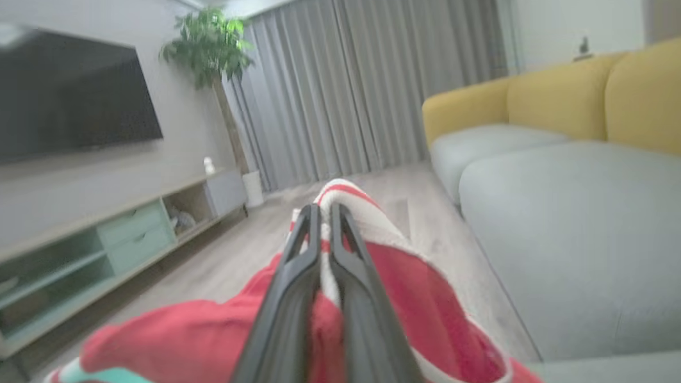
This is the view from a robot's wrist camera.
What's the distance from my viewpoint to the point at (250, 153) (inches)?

Somewhere near 154.8 in.

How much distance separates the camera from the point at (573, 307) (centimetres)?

Close to 51.6 cm.

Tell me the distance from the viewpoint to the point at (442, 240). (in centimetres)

Approximately 154.2 cm.

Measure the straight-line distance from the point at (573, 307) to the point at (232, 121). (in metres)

Around 3.181 m, point to point.

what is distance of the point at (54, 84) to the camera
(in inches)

65.2 in.

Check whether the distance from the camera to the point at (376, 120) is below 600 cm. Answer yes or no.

yes

